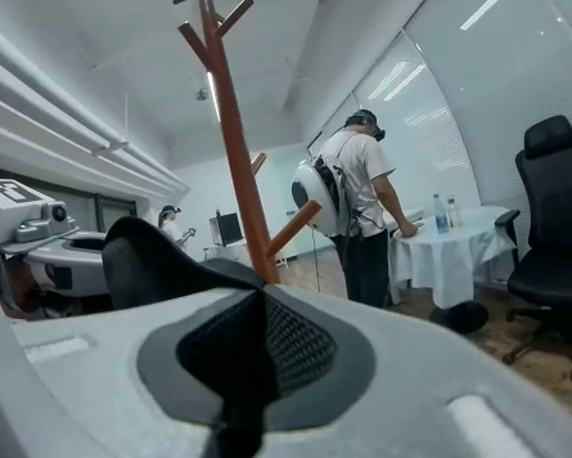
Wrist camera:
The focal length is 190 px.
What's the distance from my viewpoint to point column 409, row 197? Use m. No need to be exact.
2.03
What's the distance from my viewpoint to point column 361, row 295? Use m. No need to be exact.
1.39
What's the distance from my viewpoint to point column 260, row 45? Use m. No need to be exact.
2.02
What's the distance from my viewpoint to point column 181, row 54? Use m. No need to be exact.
1.66
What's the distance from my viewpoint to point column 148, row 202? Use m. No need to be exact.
2.77
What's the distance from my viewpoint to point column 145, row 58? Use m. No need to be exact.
1.47
